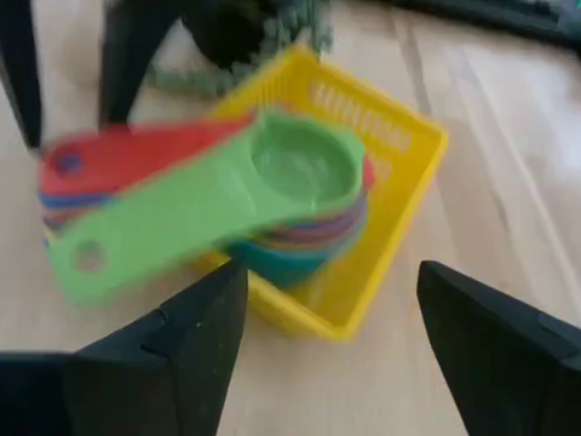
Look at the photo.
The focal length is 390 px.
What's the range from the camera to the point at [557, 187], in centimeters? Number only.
34
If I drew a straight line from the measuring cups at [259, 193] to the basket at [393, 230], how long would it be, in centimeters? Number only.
8
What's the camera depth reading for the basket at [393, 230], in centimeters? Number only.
20
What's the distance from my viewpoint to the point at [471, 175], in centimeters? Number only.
32
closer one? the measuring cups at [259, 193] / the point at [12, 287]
measuring cups at [259, 193]
